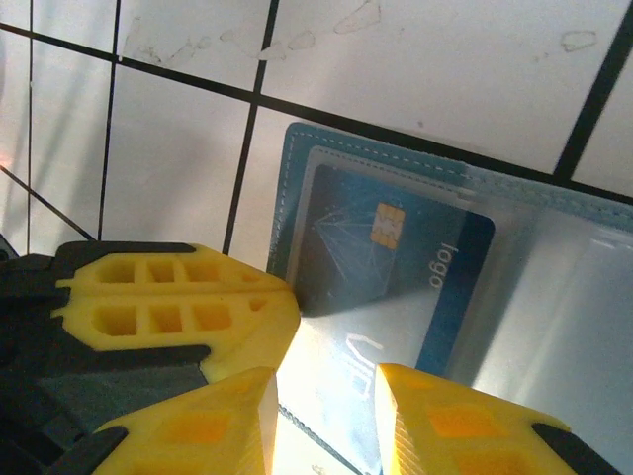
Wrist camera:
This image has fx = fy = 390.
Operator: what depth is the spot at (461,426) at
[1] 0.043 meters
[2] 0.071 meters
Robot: 2
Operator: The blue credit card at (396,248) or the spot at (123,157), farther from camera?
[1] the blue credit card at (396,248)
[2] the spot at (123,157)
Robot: 2
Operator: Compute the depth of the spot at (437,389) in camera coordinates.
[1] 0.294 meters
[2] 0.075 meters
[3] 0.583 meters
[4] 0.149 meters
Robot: 2
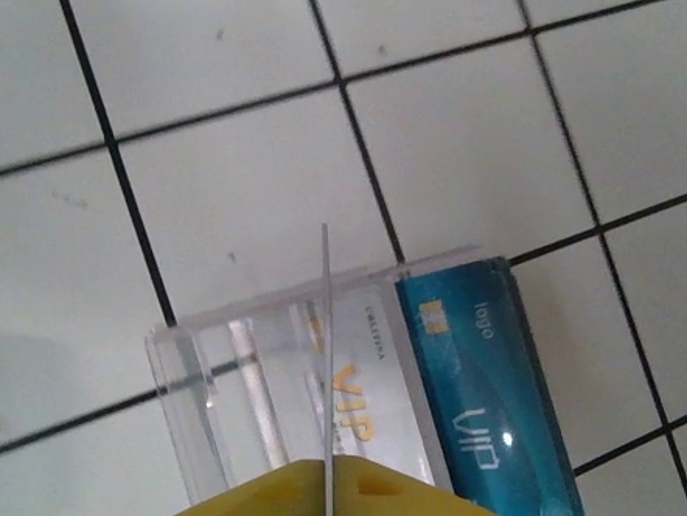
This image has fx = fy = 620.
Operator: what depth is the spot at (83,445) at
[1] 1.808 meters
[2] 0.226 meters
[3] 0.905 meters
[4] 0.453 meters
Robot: 2
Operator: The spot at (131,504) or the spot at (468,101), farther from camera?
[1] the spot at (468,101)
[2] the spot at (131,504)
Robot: 1
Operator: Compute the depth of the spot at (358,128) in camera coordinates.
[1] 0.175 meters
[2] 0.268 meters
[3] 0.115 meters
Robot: 2
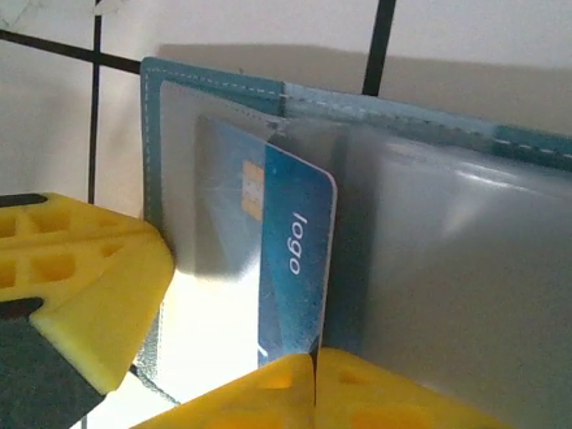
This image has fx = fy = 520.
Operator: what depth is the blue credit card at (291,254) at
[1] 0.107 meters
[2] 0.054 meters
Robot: 1
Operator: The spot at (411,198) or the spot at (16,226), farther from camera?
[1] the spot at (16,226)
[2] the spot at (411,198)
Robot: 1
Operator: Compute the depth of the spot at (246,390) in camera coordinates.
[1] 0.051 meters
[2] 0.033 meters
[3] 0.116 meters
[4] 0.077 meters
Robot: 4
